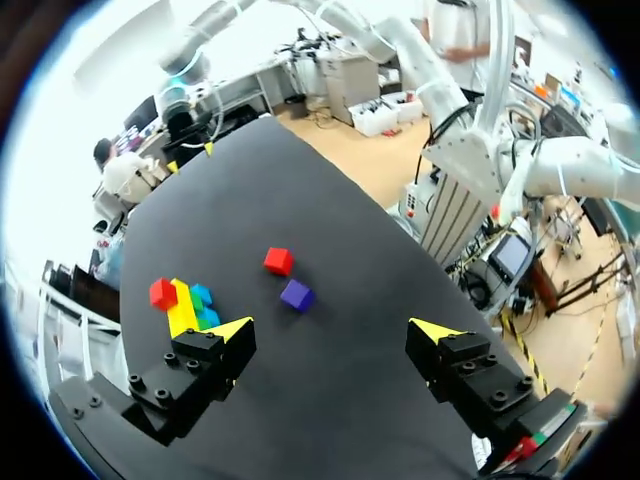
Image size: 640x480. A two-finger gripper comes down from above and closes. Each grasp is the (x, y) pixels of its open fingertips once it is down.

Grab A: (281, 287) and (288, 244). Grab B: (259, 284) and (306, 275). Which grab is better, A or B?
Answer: A

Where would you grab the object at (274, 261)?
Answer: [[259, 270], [304, 260]]

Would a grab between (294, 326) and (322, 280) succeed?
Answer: Yes

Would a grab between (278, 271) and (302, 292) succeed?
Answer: No

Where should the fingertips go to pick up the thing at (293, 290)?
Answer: [[292, 312], [309, 284]]

